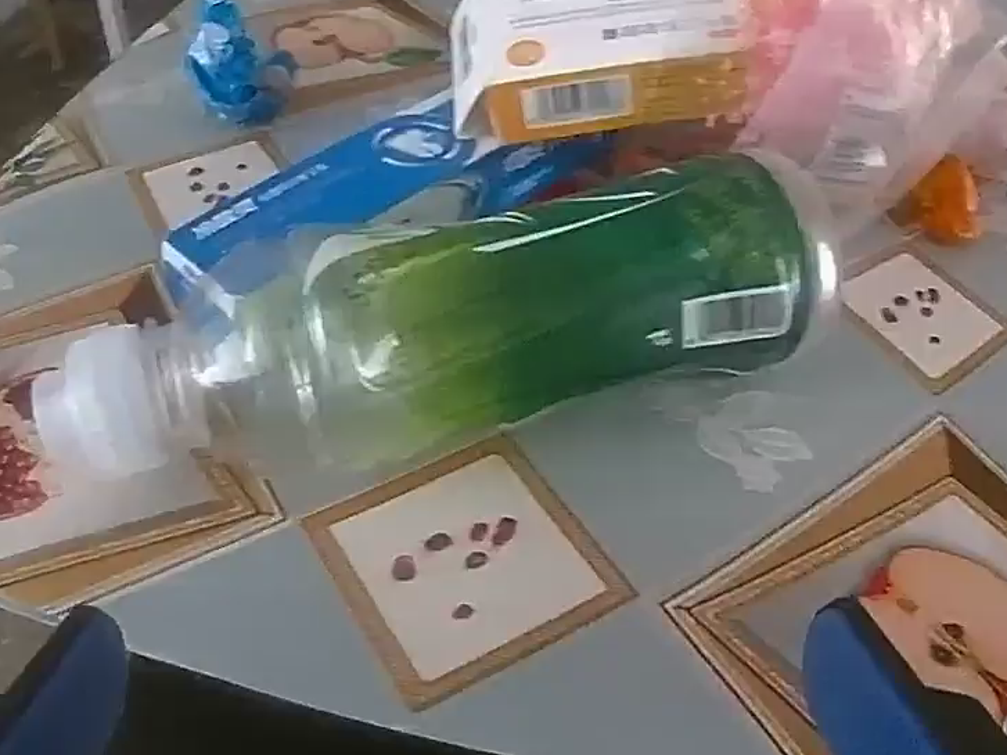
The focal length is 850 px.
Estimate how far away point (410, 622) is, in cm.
21.5
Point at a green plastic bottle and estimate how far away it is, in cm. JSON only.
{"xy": [396, 344], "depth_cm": 20.4}
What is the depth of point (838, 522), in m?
0.236
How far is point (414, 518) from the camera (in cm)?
23.7
